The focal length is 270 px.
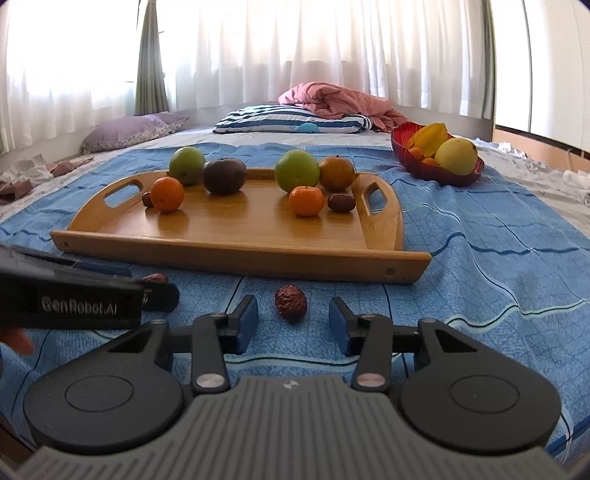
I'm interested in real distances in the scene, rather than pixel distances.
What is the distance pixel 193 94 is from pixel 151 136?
52.3 centimetres

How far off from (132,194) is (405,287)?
0.41 m

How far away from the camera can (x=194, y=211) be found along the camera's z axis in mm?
315

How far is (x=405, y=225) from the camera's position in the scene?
0.28 m

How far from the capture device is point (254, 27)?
1383mm

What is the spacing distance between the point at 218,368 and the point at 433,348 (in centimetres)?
6.0

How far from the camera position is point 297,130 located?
44.15 inches

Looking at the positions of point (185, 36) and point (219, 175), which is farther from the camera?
point (185, 36)

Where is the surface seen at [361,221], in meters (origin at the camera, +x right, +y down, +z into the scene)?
(0.073, -0.014, 0.282)

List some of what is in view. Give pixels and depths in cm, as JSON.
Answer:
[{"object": "red bowl", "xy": [443, 174], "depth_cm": 45.0}, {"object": "wooden tray", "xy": [236, 251], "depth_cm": 20.0}]

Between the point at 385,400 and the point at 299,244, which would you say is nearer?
the point at 385,400

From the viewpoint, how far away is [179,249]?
0.20 metres

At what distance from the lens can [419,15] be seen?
3.923 ft

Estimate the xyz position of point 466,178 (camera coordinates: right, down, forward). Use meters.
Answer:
(0.335, -0.108, 0.443)

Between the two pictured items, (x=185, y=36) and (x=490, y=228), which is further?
(x=185, y=36)

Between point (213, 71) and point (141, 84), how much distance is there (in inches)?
19.16

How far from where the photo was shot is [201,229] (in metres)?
0.27

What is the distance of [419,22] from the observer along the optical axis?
4.008 ft
